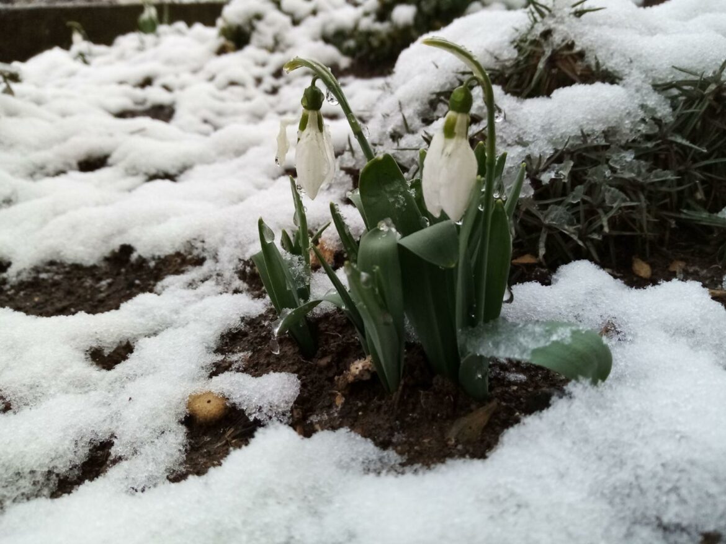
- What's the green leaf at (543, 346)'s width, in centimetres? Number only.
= 1.2
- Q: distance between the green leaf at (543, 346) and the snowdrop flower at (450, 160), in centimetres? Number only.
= 5.9
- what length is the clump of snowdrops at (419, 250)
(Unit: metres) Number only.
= 0.127
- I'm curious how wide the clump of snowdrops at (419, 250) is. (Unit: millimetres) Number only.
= 83
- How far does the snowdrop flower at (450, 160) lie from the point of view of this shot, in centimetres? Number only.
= 18.9
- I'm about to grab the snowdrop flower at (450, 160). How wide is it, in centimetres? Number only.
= 1.2
